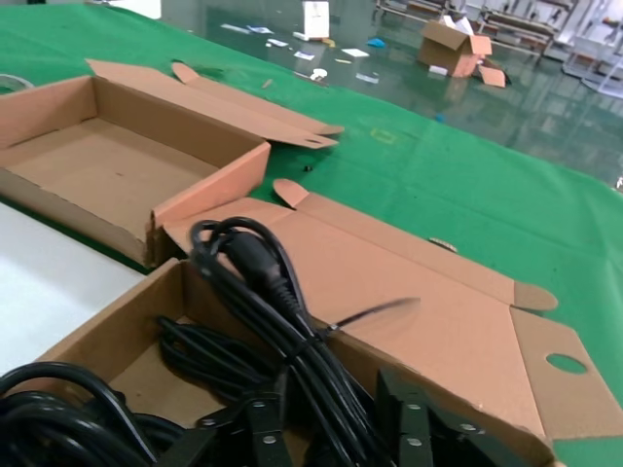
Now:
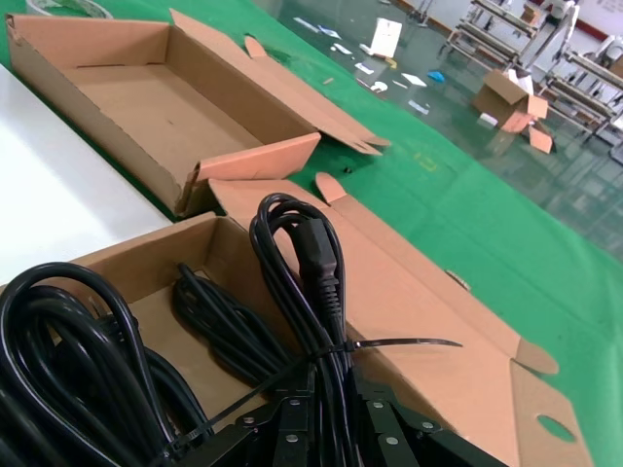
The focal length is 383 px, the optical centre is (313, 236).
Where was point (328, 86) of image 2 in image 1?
[268, 88]
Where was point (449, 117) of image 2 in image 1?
[400, 79]
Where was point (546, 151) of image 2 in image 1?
[501, 85]
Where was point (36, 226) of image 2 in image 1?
[8, 322]
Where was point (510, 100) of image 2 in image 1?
[453, 46]
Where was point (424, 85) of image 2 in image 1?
[367, 54]
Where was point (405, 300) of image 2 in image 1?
[394, 282]
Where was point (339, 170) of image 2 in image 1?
[299, 171]
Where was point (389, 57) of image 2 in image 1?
[326, 38]
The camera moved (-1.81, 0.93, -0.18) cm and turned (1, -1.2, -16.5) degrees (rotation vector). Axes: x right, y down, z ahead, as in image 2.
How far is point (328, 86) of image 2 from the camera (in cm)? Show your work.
Same point in image 1: (268, 88)
Lens distortion: small
Without the rotation = (268, 88) rotated by (-1, 1.2, 16.5) degrees = (319, 90)
Disparity in x = 319 - 328 = -9 px, too small to triangulate
Depth by eye ≈ 68.4 cm
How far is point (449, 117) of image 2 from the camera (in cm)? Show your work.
Same point in image 1: (400, 79)
Lens distortion: small
Without the rotation = (400, 79) rotated by (-1, 1.2, 16.5) degrees = (448, 118)
Disparity in x = 448 - 449 = -1 px, too small to triangulate
Depth by eye ≈ 365.8 cm
